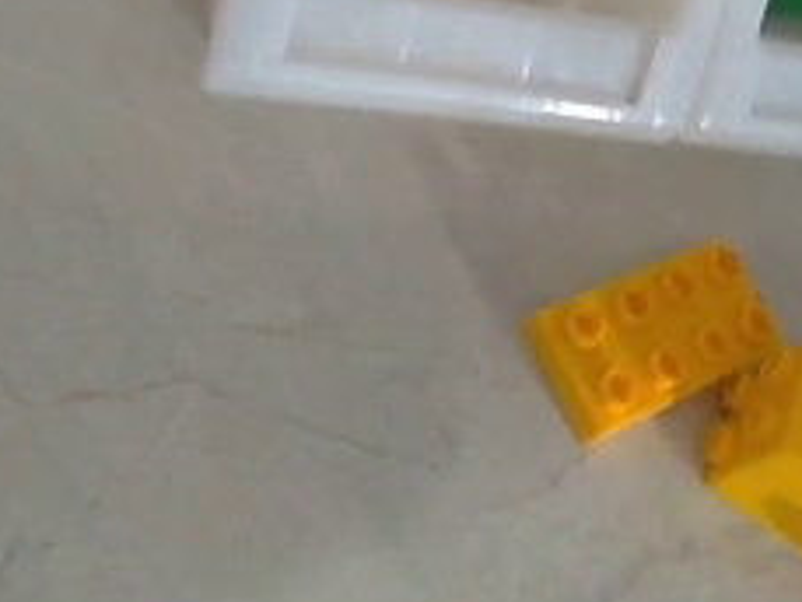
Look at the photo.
Determine the physical width of the yellow-orange brick near 628,348. Report lengths in cm.
Answer:
3.1 cm
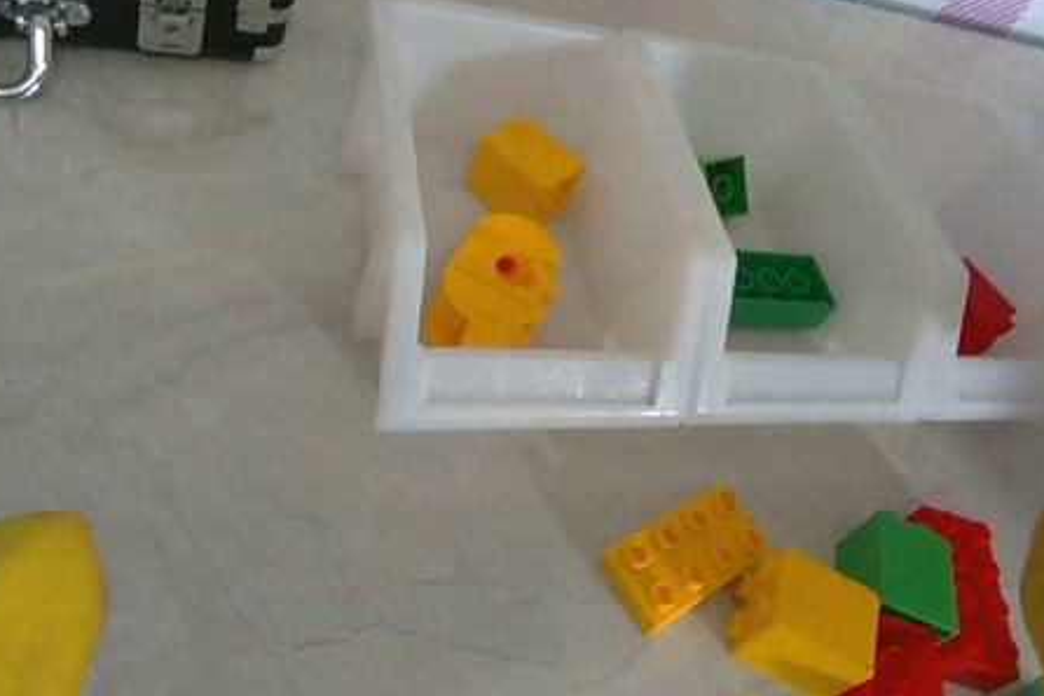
Determine the physical width of the yellow brick near 672,563. Report lengths in cm.
Answer:
3.1 cm
